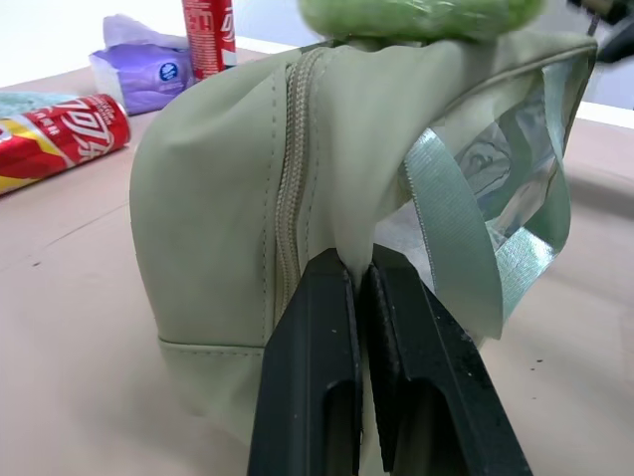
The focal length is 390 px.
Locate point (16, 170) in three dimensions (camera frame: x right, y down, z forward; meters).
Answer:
(-0.244, -0.055, 0.313)

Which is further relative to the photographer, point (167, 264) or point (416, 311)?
point (167, 264)

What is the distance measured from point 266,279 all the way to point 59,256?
0.222 metres

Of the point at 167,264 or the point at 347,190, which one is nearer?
the point at 347,190

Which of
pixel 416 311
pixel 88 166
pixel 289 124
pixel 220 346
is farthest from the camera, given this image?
pixel 88 166

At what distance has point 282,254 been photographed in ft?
0.358

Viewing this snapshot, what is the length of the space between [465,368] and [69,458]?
0.589 ft

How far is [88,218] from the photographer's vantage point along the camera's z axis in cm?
30.3

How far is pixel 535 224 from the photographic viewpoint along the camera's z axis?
188 millimetres

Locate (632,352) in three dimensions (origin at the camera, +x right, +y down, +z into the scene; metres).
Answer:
(0.184, 0.067, 0.223)

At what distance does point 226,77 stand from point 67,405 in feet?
0.561

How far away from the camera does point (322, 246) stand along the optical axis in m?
0.102

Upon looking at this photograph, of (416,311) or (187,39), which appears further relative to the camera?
(187,39)

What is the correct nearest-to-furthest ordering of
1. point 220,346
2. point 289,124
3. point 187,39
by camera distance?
point 289,124 < point 220,346 < point 187,39

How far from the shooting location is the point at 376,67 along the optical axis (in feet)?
0.321

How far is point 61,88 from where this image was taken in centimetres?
52.7

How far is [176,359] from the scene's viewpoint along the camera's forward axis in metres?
0.128

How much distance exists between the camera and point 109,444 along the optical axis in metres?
0.168

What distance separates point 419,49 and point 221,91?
0.181ft

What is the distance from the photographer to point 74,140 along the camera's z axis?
13.25 inches

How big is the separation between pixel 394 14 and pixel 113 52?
1.443 ft

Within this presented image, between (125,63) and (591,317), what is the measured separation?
1.624 feet

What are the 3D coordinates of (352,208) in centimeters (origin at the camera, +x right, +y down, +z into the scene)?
(0.8, -0.6, 8.6)
